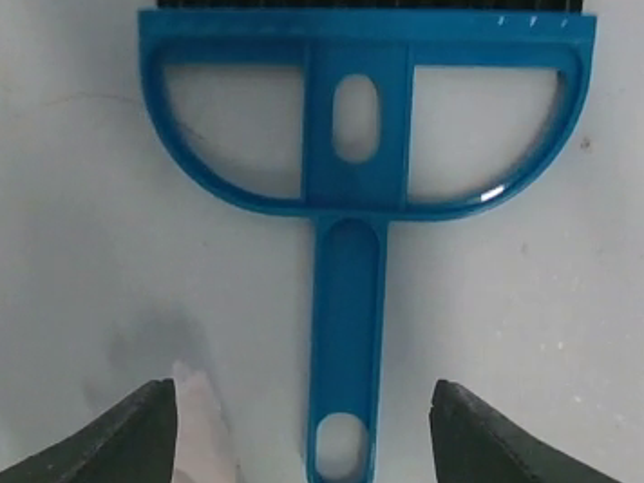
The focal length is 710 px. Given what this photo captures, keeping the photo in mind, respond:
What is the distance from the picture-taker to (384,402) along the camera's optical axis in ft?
0.608

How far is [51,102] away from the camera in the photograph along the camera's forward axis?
18.6cm

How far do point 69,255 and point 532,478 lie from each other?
0.460ft

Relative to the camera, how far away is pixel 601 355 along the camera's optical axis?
18.0cm

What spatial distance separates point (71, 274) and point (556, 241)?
127 mm

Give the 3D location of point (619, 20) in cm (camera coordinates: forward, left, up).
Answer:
(17.3, -7.0, 5.1)

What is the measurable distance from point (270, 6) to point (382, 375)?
96mm

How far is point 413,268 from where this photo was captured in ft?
0.597

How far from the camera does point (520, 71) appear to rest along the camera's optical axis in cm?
17.6

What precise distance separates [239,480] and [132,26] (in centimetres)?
12.3

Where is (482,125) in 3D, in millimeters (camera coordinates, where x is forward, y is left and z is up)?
(178, -39, 28)

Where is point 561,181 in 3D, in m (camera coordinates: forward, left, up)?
(0.177, -0.059, 0.014)

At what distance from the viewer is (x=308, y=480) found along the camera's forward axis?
0.188 meters

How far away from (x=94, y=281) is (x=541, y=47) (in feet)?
0.416

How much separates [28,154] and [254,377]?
8.4 cm

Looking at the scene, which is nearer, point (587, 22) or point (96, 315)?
point (587, 22)

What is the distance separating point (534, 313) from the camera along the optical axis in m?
0.180

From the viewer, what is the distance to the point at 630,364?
0.588 feet

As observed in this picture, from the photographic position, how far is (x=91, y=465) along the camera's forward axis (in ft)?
0.311
